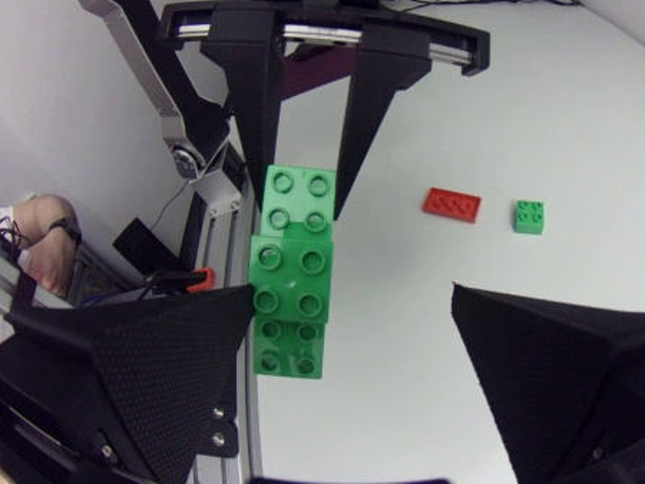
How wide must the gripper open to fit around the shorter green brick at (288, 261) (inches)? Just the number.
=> 1.3
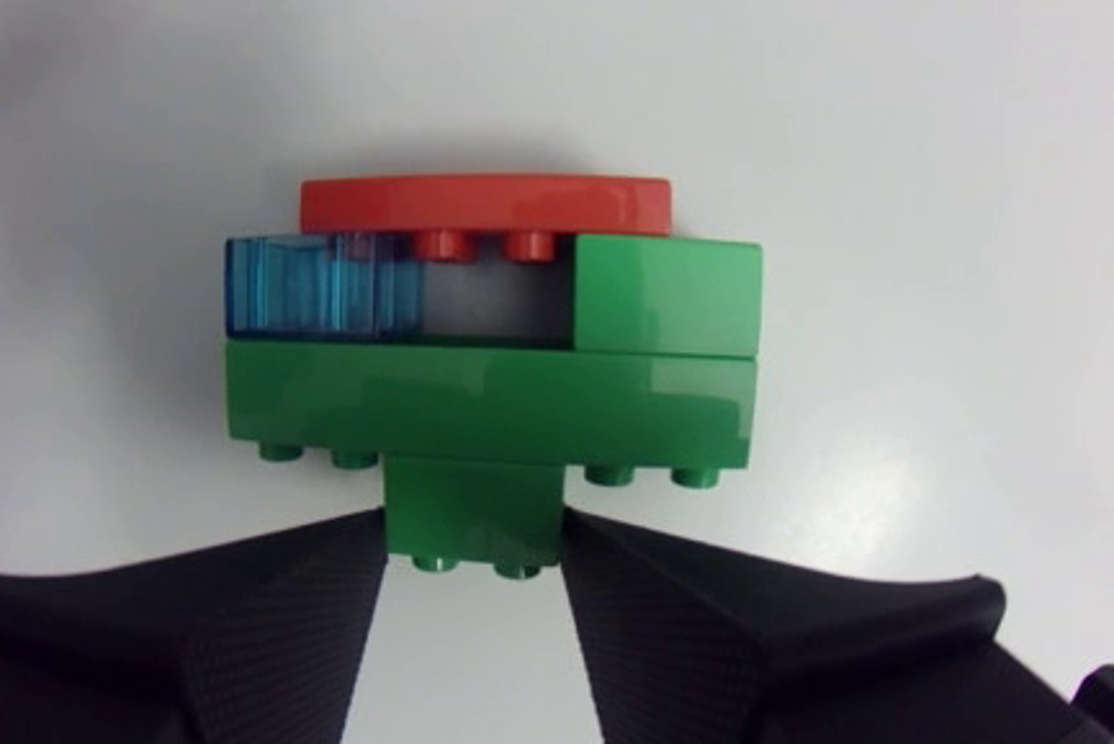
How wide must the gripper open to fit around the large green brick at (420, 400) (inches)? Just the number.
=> 0.7
